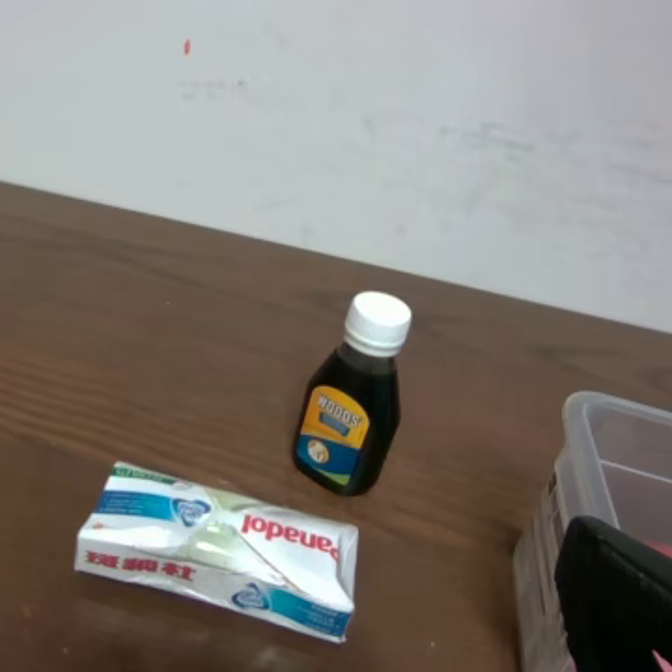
the small dark bottle real width (m): 0.045
the small dark bottle distance to camera (m): 0.315
the white cap aperture needed (m): 0.030
